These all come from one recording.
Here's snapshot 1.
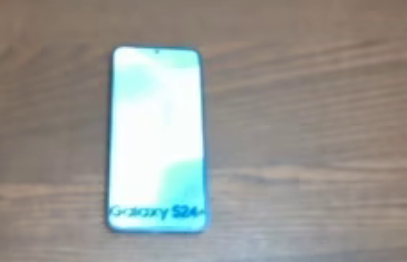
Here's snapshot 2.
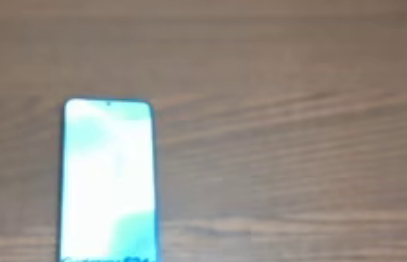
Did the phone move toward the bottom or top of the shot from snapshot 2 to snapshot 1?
top
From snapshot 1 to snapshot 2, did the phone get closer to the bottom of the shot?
yes
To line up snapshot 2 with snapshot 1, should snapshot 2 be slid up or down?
up
